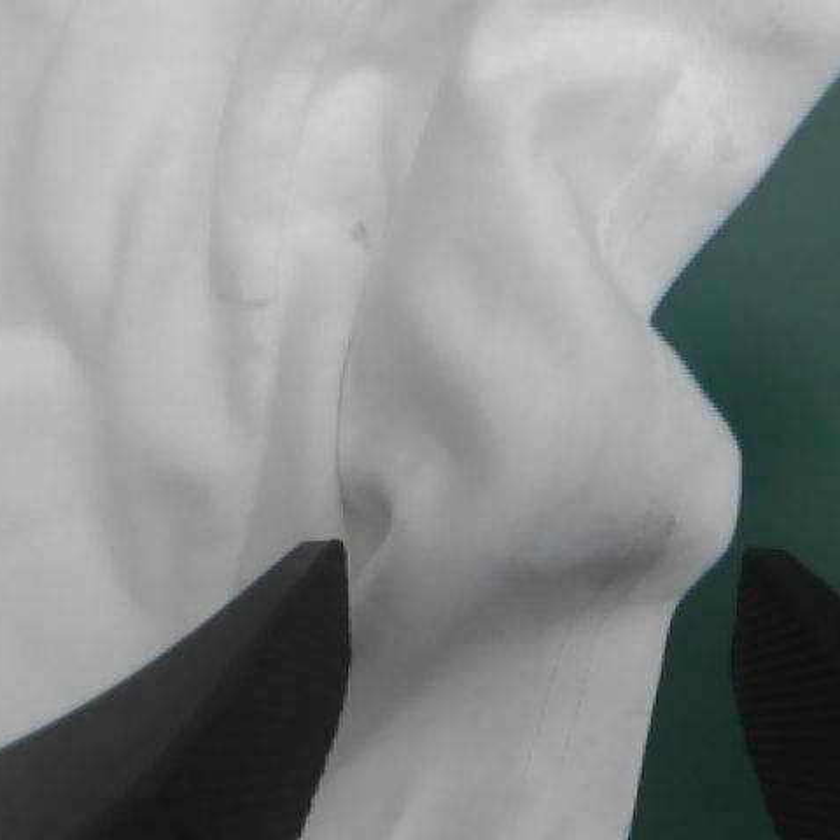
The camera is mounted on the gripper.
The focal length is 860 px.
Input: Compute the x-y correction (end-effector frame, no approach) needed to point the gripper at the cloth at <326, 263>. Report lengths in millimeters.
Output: Before approaching the cloth at <326, 263>, the arm must first move 35 millimeters left and 41 millimeters up.
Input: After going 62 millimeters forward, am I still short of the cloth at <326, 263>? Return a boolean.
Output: false
